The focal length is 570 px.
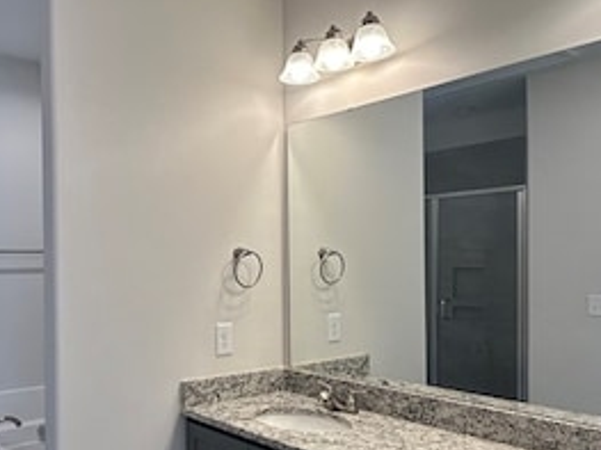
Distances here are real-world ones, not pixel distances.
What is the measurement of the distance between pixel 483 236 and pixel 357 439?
817mm

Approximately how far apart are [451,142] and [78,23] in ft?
4.48

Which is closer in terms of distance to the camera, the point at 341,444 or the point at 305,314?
the point at 341,444

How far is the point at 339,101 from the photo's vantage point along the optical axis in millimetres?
2430

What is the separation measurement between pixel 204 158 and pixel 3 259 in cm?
165

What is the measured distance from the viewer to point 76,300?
1.81 m

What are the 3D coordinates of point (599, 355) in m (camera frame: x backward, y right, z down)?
(-1.87, 0.82, 0.39)

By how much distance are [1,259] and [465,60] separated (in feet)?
8.42

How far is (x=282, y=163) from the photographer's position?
8.40 ft

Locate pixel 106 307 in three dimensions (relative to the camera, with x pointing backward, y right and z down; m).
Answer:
(-1.89, -0.70, 0.29)

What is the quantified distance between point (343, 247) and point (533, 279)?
2.39 feet

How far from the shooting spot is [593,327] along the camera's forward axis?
1.90m

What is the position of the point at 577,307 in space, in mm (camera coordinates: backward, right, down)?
(-1939, 779, 261)

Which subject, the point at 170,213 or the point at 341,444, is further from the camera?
the point at 170,213

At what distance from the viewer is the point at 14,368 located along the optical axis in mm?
3051

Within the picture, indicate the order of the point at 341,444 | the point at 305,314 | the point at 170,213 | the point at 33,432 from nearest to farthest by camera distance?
the point at 341,444, the point at 170,213, the point at 305,314, the point at 33,432

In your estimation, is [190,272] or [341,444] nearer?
[341,444]

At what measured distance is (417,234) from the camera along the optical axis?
90.7 inches

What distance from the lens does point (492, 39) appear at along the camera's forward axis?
207 centimetres

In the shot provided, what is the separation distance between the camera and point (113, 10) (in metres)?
1.99

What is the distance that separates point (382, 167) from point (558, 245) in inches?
27.5

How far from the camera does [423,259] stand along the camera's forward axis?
2.29 m

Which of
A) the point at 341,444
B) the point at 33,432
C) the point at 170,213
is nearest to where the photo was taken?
the point at 341,444
